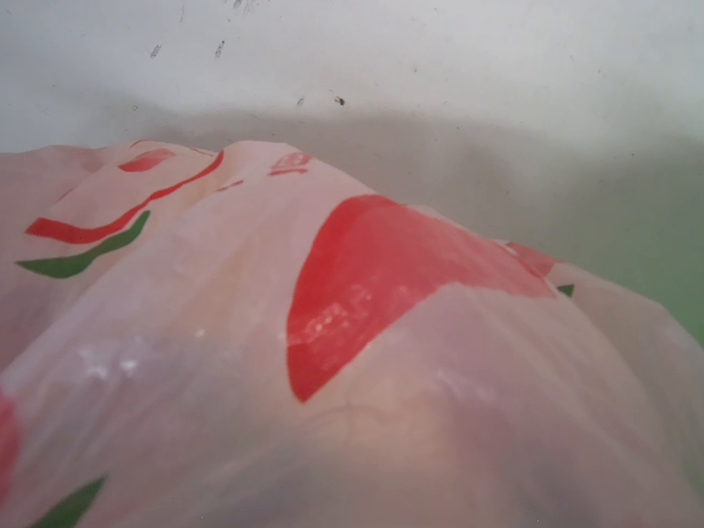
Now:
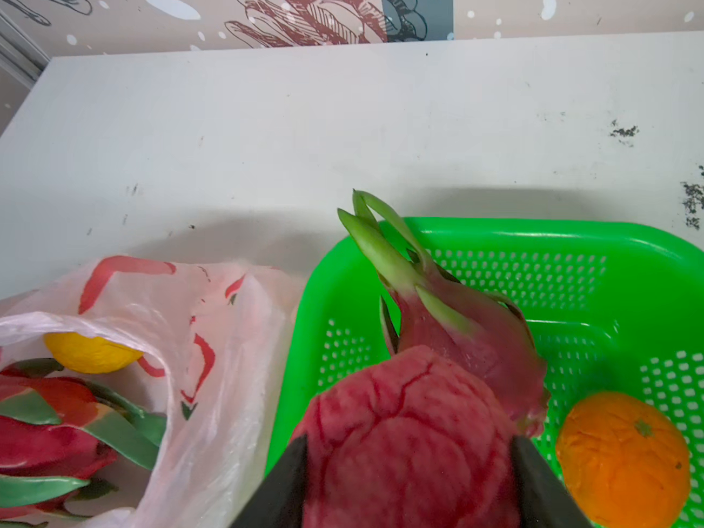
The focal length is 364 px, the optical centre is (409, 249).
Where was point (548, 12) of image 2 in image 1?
out of view
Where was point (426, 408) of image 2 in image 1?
moved
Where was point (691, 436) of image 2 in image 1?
out of view
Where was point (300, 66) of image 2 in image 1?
out of view
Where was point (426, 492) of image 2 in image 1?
moved
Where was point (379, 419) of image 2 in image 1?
moved
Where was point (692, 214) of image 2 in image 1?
out of view
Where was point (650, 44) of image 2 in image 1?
out of view
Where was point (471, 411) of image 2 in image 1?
moved
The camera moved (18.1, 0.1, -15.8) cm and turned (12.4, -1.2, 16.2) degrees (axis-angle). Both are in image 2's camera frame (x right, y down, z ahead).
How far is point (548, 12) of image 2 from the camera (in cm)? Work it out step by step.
In image 1: out of view, so can't triangulate
Depth by eye ≈ 44.2 cm
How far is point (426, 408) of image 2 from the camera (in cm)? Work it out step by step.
In image 1: it moved, so can't triangulate
Depth by eye ≈ 8.9 cm
